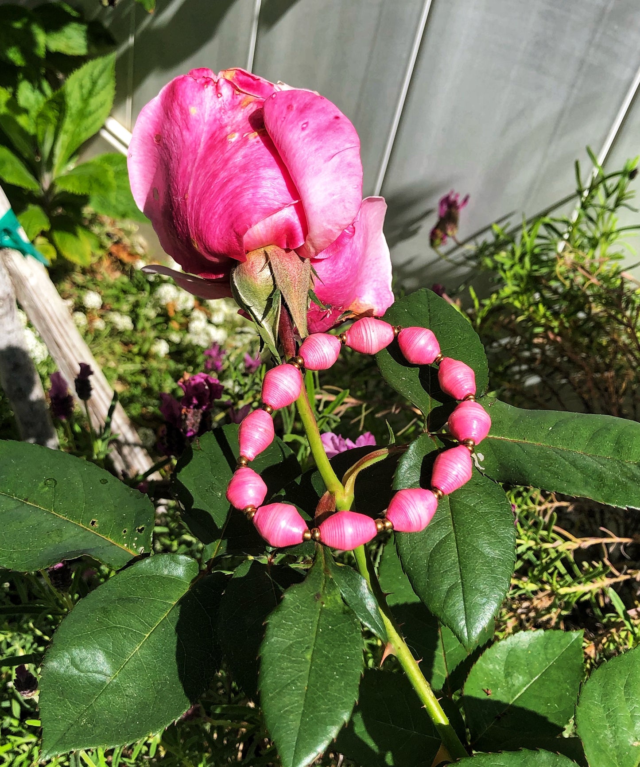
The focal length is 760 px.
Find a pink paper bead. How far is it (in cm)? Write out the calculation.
Position in the image: (347, 530)
Edge pixels: (320, 533), (376, 527)
Span in pixels = √((376 - 320)² + (533 - 527)²) = 56 px
Physical span ≈ 1.4 cm
Depth = focal length · physical span / span in pixels = 760 · 1.4 / 56 = 19.0 cm
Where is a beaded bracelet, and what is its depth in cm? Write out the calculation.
Position in the image: (404, 501)
Edge pixels: (241, 510), (471, 370)
Span in pixels = √((471 - 241)² + (510 - 370)²) = 269 px
Physical span ≈ 7.5 cm
Depth = focal length · physical span / span in pixels = 760 · 7.5 / 269 = 21.2 cm
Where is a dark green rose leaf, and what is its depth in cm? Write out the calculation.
Position in the image: (458, 547)
Edge pixels: (426, 434), (477, 641)
Span in pixels = √((477 - 426)² + (641 - 434)²) = 213 px
Physical span ≈ 5.8 cm
Depth = focal length · physical span / span in pixels = 760 · 5.8 / 213 = 20.7 cm
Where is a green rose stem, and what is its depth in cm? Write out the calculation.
Position in the image: (375, 586)
Edge pixels: (302, 390), (455, 758)
Span in pixels = √((455 - 302)² + (758 - 390)²) = 399 px
Physical span ≈ 11.0 cm
Depth = focal length · physical span / span in pixels = 760 · 11.0 / 399 = 21.0 cm
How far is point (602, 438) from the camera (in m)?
0.217
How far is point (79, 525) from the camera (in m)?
0.239
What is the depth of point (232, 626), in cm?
21.0
